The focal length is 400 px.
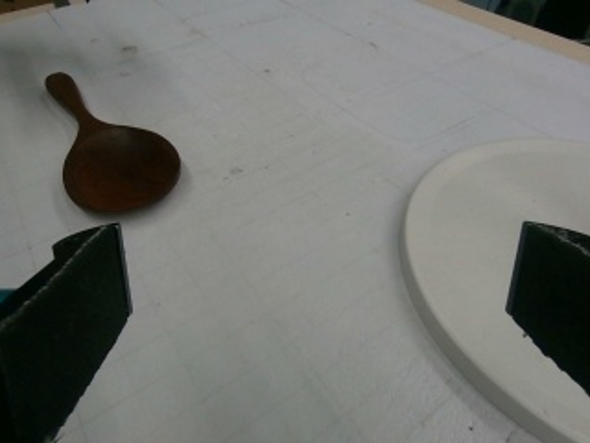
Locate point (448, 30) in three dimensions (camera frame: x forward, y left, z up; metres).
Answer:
(0.437, -0.165, 0.205)

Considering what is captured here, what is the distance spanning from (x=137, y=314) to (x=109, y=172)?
0.109 meters

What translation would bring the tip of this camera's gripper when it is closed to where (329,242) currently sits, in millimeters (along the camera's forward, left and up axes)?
(121, -16, -6)

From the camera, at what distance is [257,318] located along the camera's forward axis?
0.200 metres

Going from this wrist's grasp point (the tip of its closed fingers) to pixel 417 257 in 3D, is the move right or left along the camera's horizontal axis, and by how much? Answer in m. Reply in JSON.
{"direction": "right", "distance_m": 0.060}

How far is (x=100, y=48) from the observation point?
417 millimetres

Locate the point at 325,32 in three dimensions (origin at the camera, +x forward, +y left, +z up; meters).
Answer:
(0.436, -0.033, 0.206)

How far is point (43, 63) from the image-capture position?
0.394 m

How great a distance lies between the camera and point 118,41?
428mm

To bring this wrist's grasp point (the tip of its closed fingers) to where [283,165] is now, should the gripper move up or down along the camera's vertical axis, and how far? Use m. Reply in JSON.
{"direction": "up", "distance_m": 0.046}

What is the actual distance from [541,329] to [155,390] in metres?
0.153

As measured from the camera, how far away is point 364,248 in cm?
23.1

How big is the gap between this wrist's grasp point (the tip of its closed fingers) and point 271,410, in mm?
94

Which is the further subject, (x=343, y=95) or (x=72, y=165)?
(x=343, y=95)

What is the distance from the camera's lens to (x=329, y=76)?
1.215ft

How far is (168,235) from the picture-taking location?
0.777ft

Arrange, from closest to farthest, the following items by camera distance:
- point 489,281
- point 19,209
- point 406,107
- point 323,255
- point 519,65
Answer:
point 489,281, point 323,255, point 19,209, point 406,107, point 519,65

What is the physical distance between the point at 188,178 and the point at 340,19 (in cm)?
30.4

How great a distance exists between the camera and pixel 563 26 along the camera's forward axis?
150.0 centimetres

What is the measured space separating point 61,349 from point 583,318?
9.3 centimetres

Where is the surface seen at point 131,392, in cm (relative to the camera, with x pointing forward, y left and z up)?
(17.4, 7.3, -7.6)

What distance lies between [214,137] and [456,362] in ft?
0.728

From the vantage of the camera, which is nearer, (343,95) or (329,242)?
(329,242)

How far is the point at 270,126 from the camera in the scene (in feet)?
1.033

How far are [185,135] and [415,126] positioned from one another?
0.584ft

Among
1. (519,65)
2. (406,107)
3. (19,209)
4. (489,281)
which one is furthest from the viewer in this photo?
(519,65)

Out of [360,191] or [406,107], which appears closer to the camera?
[360,191]
